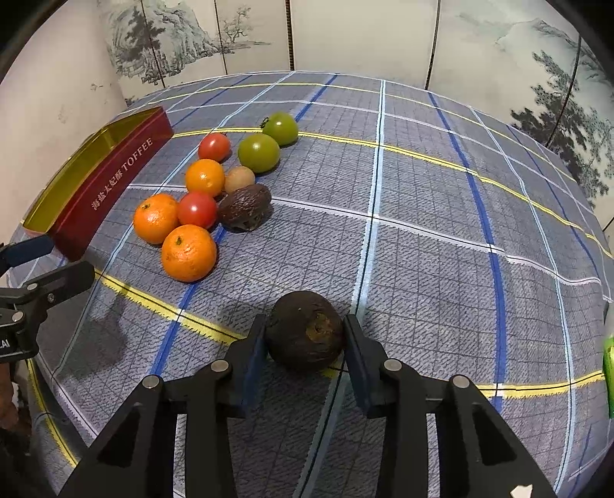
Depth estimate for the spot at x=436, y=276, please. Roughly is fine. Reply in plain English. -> Somewhere near 14 centimeters.
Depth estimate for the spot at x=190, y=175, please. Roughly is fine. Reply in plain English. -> Somewhere near 16 centimeters.
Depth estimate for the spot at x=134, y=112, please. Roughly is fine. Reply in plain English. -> Somewhere near 41 centimeters.
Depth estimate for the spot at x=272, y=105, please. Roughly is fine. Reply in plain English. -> Somewhere near 30 centimeters.
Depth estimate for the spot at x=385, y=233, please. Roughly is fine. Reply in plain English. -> Somewhere near 16 centimeters.
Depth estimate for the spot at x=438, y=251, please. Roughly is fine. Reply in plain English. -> Somewhere near 15 centimeters.
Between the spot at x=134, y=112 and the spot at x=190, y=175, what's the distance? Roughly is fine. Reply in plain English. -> About 56 centimeters, straight-line.
